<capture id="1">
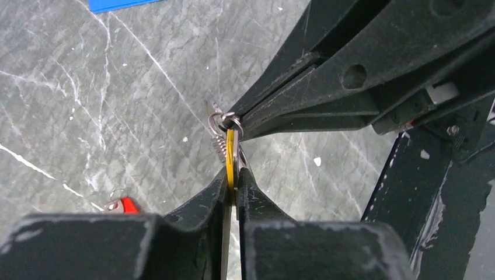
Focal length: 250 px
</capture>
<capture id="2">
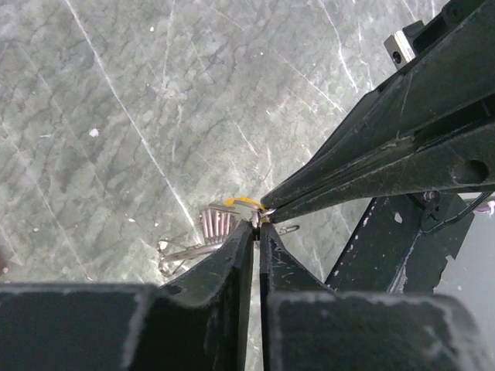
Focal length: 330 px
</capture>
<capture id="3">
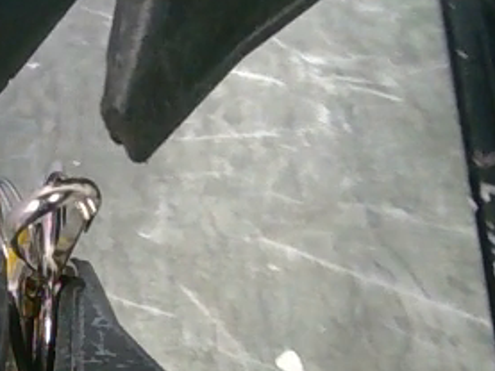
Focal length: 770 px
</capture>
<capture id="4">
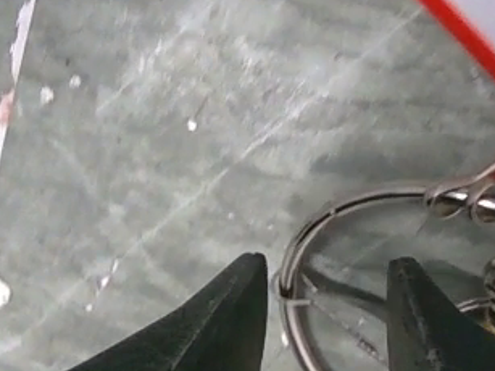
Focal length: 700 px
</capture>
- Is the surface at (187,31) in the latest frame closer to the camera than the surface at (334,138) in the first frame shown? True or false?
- True
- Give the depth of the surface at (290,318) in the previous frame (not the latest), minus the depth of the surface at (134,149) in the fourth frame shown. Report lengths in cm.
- 14.5 centimetres
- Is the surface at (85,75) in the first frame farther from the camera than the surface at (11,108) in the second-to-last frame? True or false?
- False
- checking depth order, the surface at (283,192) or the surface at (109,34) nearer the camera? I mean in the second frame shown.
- The surface at (283,192)
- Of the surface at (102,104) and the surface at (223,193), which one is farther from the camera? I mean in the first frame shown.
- The surface at (102,104)
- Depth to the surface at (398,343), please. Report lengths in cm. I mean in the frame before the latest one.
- 30.7 centimetres
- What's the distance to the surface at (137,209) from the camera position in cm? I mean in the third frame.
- 34.8 centimetres
